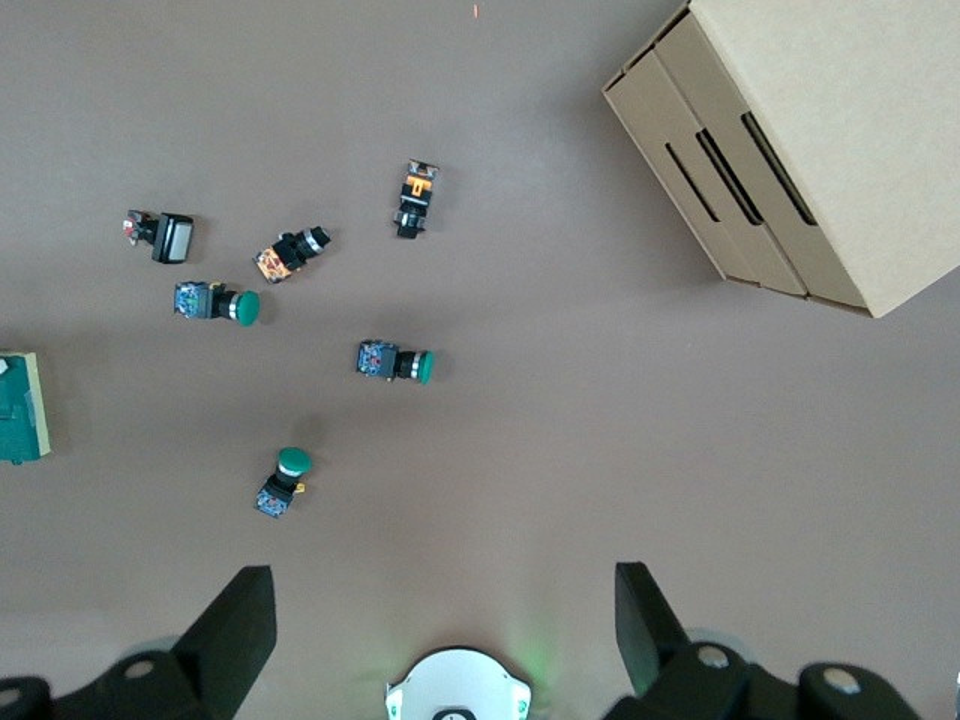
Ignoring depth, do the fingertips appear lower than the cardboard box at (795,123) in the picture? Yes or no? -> Yes.
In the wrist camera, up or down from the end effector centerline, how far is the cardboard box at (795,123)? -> Moving 18.5 cm up aligns it.
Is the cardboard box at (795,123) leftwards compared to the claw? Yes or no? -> No.
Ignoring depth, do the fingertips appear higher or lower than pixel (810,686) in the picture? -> The fingertips are higher in the picture.
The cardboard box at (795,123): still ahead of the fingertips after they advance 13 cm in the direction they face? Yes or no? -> Yes.
